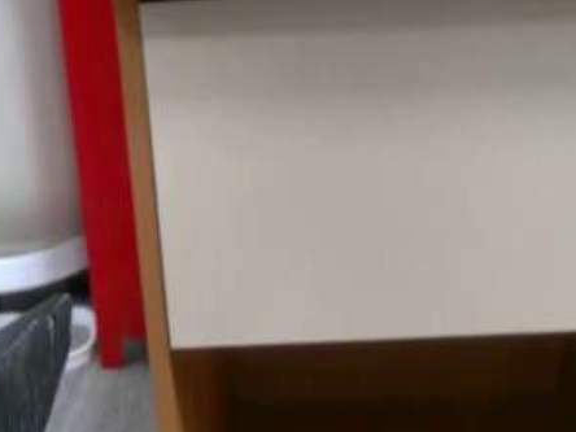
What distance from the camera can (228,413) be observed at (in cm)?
66.6

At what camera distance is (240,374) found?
714 millimetres

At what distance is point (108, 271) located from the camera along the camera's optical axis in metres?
0.889

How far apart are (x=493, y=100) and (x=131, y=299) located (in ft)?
2.170

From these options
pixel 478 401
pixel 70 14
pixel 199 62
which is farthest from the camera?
pixel 70 14

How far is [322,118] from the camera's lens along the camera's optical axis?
1.088 ft

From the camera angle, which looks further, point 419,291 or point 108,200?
point 108,200

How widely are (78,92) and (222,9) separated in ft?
1.862

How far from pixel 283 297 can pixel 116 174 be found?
0.549 metres

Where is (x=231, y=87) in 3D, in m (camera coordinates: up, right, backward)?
(0.048, -0.029, -0.326)

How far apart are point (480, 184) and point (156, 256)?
0.584 ft

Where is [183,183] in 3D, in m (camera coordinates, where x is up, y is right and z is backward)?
(0.012, -0.056, -0.339)

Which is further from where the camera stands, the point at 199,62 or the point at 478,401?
the point at 478,401

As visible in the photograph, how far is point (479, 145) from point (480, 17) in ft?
0.160

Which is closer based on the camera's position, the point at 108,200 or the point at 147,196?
the point at 147,196

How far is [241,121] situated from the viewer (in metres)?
0.331

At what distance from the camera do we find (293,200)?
0.343 meters

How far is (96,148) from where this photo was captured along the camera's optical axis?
2.769 ft

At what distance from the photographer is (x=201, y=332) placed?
0.364 metres

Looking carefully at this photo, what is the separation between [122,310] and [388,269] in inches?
24.70

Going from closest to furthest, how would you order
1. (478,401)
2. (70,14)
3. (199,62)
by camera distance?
(199,62), (478,401), (70,14)

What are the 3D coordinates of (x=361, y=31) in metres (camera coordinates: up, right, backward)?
(0.067, 0.036, -0.320)

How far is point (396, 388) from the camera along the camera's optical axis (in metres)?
0.715
